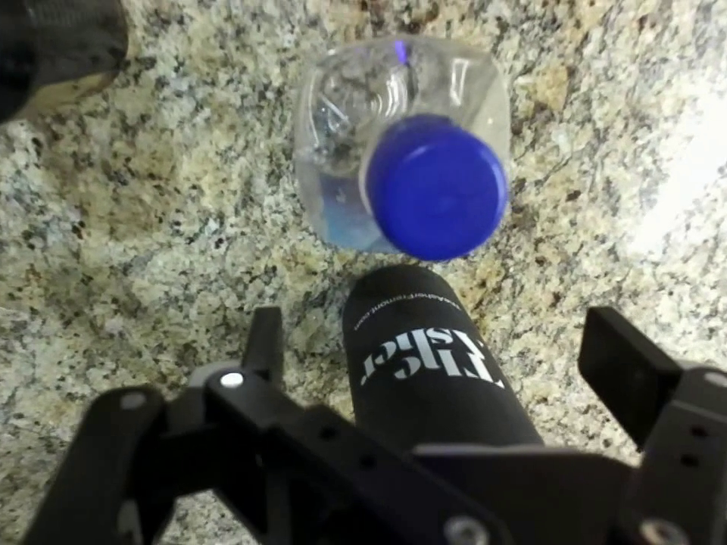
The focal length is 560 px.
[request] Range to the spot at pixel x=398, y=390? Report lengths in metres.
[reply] Approximately 0.220 m.
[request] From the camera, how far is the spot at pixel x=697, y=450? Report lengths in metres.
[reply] Approximately 0.092 m.
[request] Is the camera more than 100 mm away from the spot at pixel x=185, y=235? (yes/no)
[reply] Yes.
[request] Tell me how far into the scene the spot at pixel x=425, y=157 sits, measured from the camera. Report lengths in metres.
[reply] Approximately 0.116 m.
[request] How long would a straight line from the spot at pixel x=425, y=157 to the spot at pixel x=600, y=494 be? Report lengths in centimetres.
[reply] Approximately 6.9 cm.
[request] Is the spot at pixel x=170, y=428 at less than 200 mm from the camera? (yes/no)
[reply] Yes.
